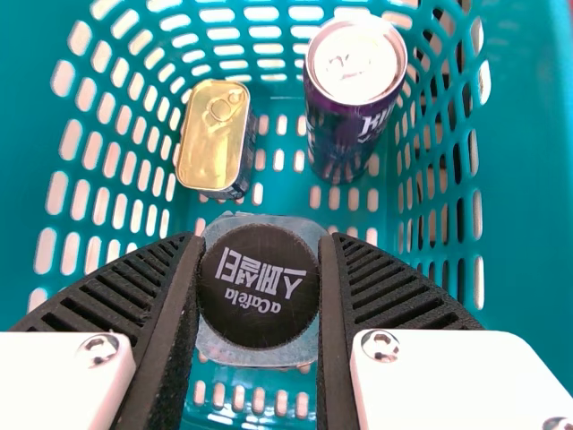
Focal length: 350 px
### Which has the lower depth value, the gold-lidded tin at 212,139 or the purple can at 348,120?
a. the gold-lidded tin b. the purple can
b

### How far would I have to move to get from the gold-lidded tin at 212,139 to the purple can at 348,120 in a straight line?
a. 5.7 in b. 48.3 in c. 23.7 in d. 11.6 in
a

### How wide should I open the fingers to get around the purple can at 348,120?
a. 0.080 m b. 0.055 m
b

